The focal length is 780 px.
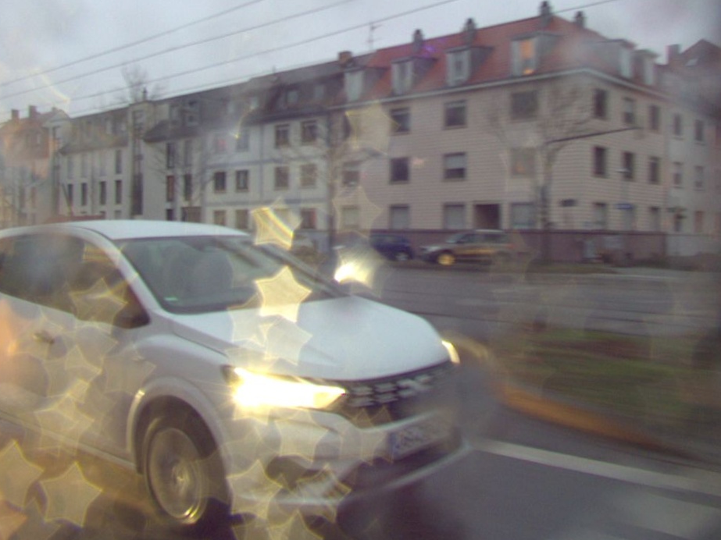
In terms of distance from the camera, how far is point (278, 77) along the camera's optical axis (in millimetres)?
64157

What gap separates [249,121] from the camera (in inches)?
2338

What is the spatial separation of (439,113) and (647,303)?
3334cm

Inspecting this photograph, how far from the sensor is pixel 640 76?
4698 centimetres

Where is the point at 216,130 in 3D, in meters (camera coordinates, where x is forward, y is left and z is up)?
(61.36, 11.54, 10.85)

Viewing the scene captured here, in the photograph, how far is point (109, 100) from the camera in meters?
31.5

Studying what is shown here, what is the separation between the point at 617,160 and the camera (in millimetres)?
43858

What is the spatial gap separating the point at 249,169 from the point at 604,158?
89.6 ft

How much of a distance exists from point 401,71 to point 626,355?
1756 inches

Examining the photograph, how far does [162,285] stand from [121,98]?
2833cm

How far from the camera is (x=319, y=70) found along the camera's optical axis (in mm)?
60259

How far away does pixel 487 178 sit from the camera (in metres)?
44.8

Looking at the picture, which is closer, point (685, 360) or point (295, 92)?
point (685, 360)

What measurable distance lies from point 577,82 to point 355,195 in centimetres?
1669

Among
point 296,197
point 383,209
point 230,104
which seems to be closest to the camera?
point 383,209

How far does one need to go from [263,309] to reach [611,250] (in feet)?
135

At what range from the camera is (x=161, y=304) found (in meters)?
4.64

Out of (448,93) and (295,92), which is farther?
(295,92)

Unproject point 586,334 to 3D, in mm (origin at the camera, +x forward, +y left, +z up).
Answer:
(9355, -2640, -724)

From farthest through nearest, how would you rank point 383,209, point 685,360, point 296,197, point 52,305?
point 296,197 > point 383,209 > point 685,360 > point 52,305

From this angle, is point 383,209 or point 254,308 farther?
point 383,209

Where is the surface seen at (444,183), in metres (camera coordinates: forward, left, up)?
(46.78, -5.01, 5.03)

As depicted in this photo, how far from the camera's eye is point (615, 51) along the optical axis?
1754 inches
